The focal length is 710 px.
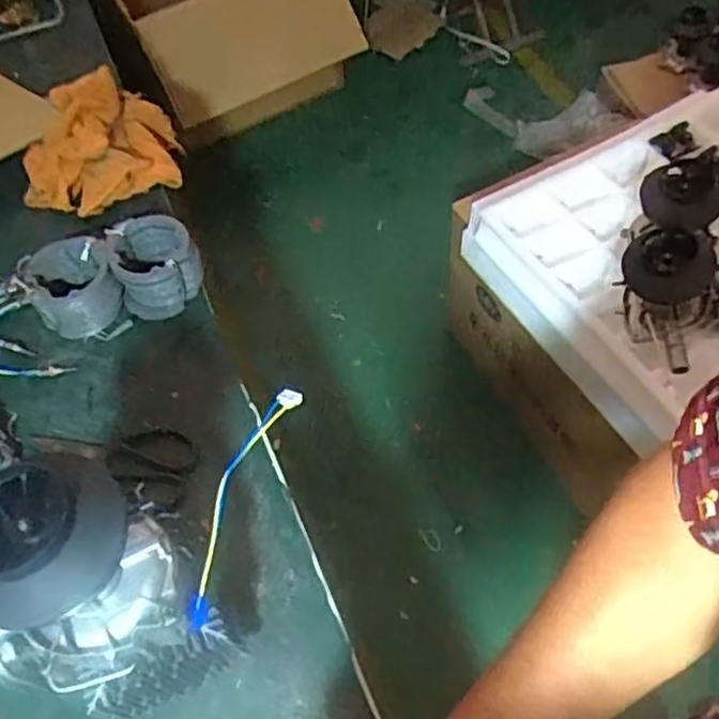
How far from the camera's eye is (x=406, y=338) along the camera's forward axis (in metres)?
1.651

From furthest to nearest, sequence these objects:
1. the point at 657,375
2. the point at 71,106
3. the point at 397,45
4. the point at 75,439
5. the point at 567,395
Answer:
the point at 397,45, the point at 567,395, the point at 71,106, the point at 657,375, the point at 75,439

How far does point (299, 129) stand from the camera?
1993mm

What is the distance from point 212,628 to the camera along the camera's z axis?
558 millimetres

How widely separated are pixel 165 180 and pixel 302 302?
0.850m

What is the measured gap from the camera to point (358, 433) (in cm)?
154.6

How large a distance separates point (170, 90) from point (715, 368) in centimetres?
141.8

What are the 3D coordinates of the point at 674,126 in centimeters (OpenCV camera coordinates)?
(53.0, -39.2, 118.8)

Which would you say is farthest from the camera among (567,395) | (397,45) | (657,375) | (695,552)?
(397,45)

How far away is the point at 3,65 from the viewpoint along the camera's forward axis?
1199 mm

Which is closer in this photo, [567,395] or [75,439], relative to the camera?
[75,439]

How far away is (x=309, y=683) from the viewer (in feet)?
2.174

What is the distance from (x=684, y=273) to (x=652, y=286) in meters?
0.039

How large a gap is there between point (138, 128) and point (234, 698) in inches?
31.45

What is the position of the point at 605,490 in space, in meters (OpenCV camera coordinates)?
(0.488, 0.261, 1.403)

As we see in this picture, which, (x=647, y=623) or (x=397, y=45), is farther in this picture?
(x=397, y=45)

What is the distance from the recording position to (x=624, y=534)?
0.379m

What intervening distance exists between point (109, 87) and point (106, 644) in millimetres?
839

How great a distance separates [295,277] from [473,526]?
2.677 ft

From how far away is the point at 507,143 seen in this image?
79.43 inches

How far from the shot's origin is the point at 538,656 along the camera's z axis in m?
0.374

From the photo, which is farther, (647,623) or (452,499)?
(452,499)

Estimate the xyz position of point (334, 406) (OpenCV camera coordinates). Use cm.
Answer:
(-5.6, 10.3, 156.9)
